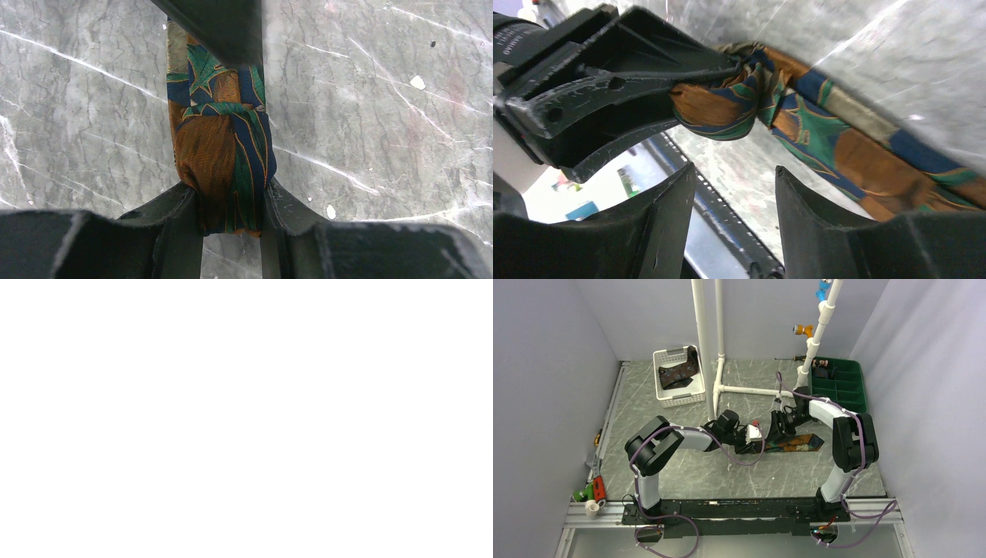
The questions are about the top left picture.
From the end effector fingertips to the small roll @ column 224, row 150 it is 3.5 centimeters.
